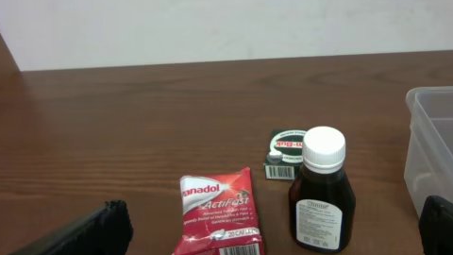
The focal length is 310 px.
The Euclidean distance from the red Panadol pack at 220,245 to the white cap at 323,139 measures 12 centimeters.
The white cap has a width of 3 centimeters.
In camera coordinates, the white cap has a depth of 21 centimeters.
